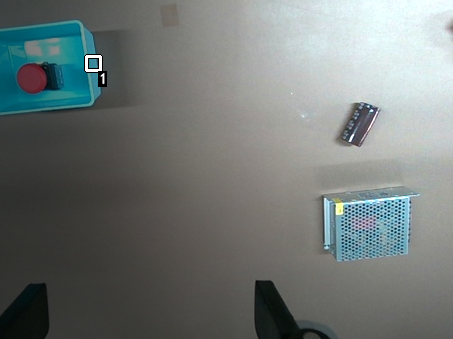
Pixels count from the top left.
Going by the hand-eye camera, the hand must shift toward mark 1 up.
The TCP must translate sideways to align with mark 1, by 104 mm left.
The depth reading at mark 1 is 487 mm.
